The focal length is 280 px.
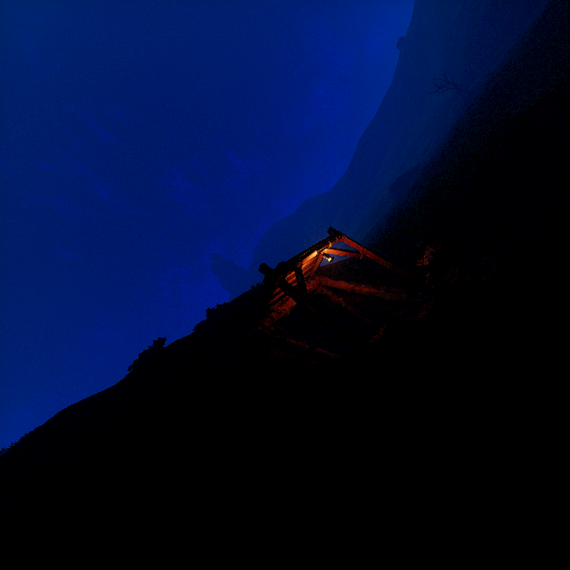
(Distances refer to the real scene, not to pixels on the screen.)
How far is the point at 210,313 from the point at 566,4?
1182 inches

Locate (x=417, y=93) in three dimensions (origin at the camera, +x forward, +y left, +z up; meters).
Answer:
(75.12, -34.86, 50.59)

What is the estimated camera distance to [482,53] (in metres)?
45.0

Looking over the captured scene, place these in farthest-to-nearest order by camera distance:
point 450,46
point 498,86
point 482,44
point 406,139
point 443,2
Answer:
point 406,139, point 443,2, point 450,46, point 482,44, point 498,86

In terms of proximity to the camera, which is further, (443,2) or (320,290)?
(443,2)

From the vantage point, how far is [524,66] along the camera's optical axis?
19.6 m

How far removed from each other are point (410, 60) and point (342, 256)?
54.0 meters

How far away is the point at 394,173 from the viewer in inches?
2832

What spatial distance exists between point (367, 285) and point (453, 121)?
4789 cm

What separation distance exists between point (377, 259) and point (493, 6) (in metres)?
55.8

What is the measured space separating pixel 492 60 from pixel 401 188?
2043 cm

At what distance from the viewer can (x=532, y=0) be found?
3431 cm

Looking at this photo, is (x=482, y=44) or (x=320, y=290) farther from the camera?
(x=482, y=44)

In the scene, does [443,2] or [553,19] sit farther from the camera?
[443,2]

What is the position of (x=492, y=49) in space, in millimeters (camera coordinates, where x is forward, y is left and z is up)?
(43094, -31310, 35620)

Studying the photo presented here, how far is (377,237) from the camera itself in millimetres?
35312

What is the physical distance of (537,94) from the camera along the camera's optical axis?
55.4ft

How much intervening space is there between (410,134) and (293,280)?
3270 inches

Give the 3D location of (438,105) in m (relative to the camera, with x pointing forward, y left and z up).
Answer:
(59.38, -32.01, 37.39)

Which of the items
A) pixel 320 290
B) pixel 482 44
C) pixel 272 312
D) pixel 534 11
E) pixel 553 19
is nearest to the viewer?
pixel 272 312

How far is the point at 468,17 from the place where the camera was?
49.2 meters

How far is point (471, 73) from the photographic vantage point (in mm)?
48812

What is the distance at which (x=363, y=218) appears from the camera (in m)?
73.3
